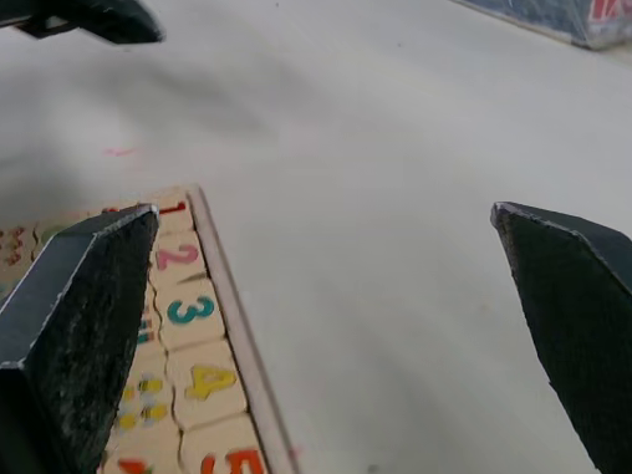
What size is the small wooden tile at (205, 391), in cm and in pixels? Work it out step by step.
Physical size ≈ 3.3 cm
Edges: (192, 347), (214, 421)
Size in the image = √((214 - 192)² + (421 - 347)²) = 77 px
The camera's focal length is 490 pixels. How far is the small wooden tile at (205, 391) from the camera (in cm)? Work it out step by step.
Depth = focal length × physical size / size in the image = 490 × 3.3 / 77 = 21.0 cm
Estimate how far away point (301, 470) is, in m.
0.17
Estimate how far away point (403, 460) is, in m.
0.18
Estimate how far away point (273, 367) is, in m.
0.20
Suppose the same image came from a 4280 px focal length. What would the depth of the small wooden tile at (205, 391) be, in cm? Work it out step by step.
Depth = focal length × physical size / size in the image = 4280 × 3.3 / 77 = 183.4 cm
